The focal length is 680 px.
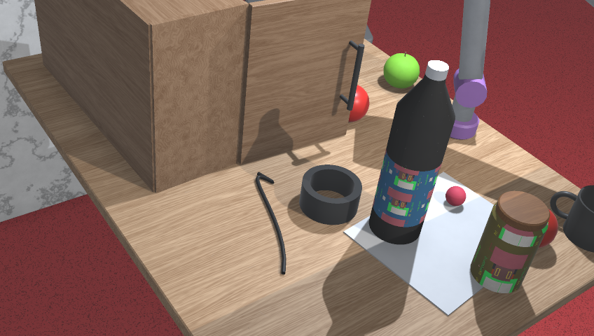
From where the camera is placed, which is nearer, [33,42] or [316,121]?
[316,121]

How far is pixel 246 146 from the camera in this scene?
1.211 m

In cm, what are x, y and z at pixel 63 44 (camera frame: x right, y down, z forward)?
(-43.8, -23.2, 127.9)

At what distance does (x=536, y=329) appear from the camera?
207.2 centimetres

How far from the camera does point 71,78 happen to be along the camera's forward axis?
1.307 metres

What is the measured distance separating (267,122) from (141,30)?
30.6cm

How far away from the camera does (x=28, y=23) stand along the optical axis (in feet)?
6.078

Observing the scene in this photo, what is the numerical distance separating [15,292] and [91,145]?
94.6 centimetres

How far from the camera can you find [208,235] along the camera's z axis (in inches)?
42.76

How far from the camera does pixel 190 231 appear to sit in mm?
1089

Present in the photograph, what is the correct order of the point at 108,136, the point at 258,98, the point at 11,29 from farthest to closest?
the point at 11,29 → the point at 108,136 → the point at 258,98

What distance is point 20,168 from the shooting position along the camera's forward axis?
2.102m

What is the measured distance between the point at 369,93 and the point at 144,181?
0.552m

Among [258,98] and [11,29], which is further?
[11,29]

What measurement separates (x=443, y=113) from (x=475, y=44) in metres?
0.346

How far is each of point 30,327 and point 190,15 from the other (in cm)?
125.0

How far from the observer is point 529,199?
1006 mm

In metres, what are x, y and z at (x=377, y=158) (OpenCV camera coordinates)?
(0.154, -0.018, 1.295)

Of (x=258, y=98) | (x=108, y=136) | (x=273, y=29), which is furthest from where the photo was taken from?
(x=108, y=136)

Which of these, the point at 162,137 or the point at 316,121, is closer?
the point at 162,137

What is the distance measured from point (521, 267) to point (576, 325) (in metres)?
1.257

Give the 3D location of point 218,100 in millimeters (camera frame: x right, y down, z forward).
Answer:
(-128, -111, 1120)

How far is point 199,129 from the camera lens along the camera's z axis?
1.129 meters
